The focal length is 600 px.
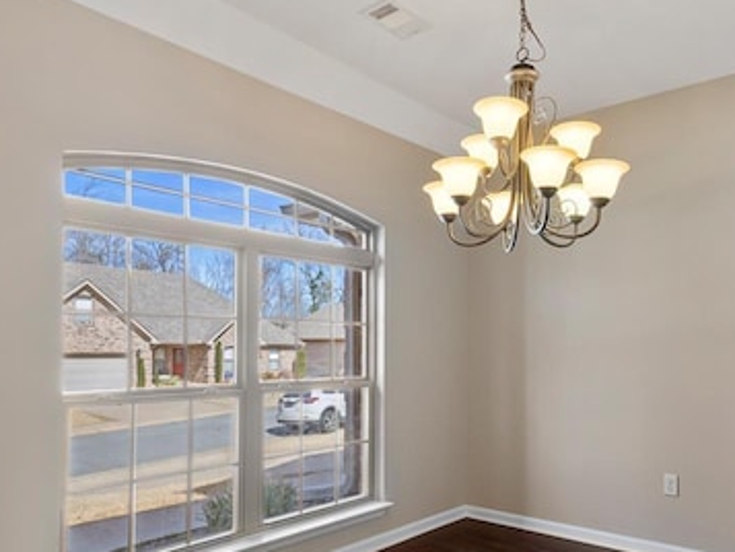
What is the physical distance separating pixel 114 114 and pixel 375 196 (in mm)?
1622

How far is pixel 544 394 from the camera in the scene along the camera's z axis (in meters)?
4.11

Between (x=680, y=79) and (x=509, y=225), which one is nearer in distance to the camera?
(x=509, y=225)

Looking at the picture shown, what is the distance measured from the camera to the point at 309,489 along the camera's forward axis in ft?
11.7

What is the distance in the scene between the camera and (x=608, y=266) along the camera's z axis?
3.88 m

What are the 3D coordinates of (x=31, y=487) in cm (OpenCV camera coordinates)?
(-130, 84, 246)

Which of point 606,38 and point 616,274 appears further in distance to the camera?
point 616,274

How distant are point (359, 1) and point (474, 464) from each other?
10.5 feet

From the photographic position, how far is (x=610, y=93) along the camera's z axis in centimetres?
384

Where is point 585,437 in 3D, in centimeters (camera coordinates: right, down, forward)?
(149, 110, 386)

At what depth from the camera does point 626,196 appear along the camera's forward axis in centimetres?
383

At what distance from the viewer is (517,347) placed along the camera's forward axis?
4303 mm

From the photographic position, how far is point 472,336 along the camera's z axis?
4563 mm

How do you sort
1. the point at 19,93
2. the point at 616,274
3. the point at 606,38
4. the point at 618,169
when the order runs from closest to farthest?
the point at 618,169, the point at 19,93, the point at 606,38, the point at 616,274

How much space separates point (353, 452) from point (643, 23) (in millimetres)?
2970

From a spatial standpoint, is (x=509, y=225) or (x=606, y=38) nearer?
(x=509, y=225)

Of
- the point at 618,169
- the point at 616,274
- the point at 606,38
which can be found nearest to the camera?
the point at 618,169

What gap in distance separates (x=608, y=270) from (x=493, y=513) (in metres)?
1.98

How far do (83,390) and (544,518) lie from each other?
3.04 meters

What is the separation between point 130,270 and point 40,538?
3.88ft

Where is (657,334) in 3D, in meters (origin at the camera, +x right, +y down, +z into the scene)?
(1.83, 0.37, 3.59)

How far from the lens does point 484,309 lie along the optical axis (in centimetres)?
451

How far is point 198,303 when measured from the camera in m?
3.17
